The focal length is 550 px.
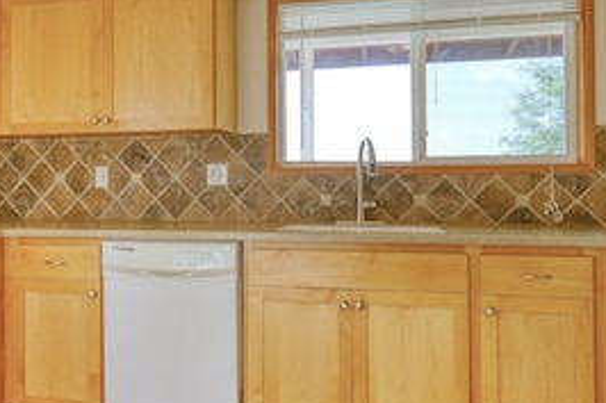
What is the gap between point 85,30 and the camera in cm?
257

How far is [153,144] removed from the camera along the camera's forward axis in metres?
2.83

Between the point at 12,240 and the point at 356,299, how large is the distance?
5.08 ft

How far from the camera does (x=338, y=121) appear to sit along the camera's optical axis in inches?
108

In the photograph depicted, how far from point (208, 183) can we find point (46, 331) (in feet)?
3.34

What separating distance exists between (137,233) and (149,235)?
64 mm

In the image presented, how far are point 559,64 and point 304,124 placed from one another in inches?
48.1

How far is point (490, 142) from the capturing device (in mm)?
2613

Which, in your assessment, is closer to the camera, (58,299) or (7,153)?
(58,299)

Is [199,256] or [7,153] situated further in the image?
[7,153]

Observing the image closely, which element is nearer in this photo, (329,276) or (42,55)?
(329,276)

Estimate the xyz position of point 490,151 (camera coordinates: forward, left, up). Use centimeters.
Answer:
(261, -88, 24)

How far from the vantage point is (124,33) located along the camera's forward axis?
253cm

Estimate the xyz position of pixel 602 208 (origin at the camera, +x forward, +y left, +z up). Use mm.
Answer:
(2494, -1330, -27)

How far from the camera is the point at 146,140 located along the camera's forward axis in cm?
283

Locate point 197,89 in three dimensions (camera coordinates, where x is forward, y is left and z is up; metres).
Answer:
(2.48, 0.49, 0.52)

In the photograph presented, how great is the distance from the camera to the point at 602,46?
2.50 meters

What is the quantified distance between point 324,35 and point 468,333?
1.57 metres

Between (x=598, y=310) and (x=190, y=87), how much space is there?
1888 millimetres

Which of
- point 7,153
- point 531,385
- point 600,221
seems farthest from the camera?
point 7,153

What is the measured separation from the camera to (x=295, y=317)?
2.21m

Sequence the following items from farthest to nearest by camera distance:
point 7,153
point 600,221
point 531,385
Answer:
point 7,153, point 600,221, point 531,385

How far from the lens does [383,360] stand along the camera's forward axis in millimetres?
2153
